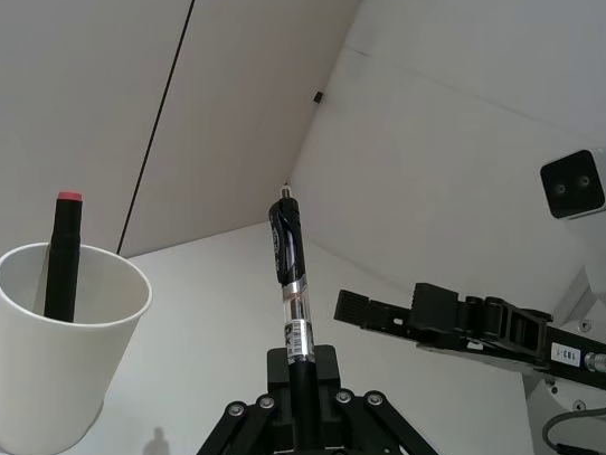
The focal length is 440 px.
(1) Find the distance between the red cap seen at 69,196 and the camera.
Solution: ~26.9 centimeters.
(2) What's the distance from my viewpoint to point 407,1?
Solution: ~70.6 centimeters.
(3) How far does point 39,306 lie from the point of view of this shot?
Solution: ~27.5 centimeters.
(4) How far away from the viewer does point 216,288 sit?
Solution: ~53.7 centimeters.
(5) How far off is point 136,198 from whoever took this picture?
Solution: ~48.6 centimeters.
